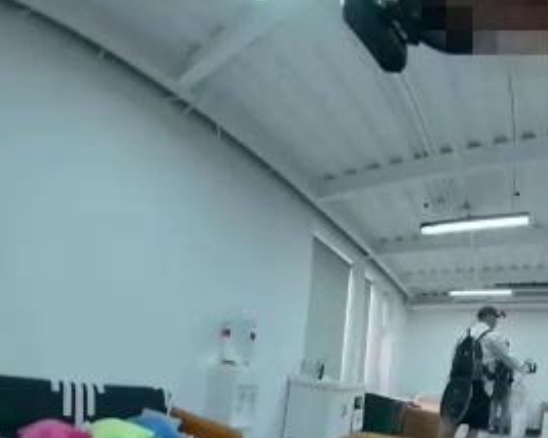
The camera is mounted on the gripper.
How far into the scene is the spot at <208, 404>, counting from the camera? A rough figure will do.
approx. 191 centimeters
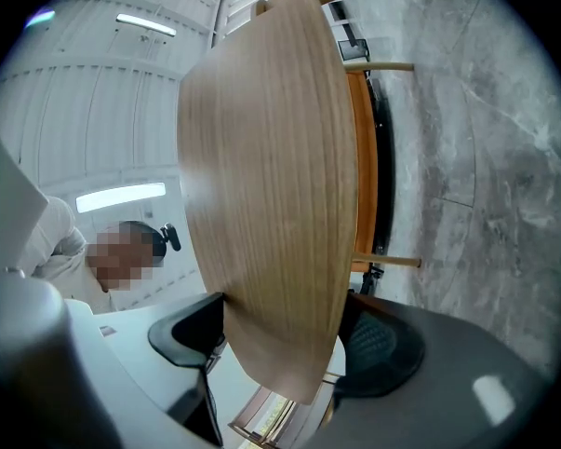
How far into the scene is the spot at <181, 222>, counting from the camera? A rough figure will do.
approx. 225 centimeters
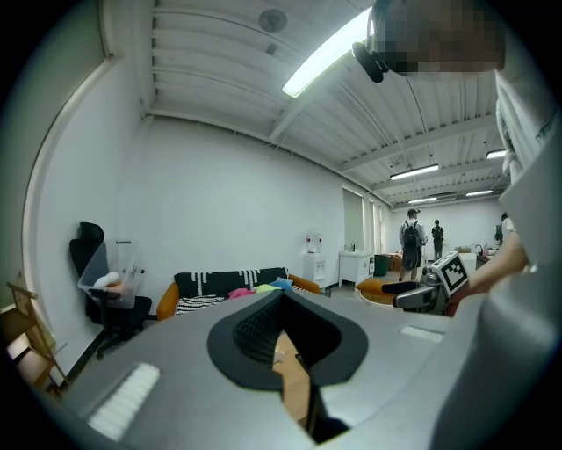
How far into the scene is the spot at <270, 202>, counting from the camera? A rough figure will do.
approx. 208 centimeters
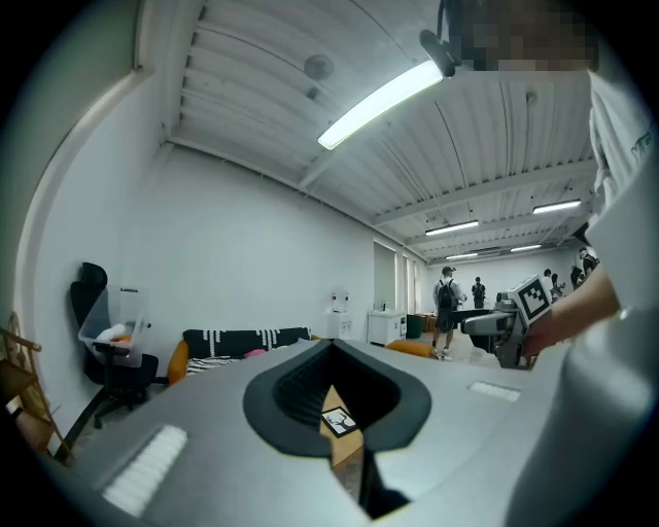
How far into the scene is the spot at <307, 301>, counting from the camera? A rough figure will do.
approx. 227 centimeters
